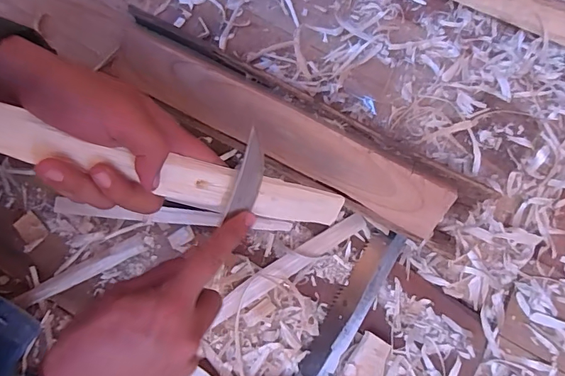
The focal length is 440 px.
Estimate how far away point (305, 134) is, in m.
0.454
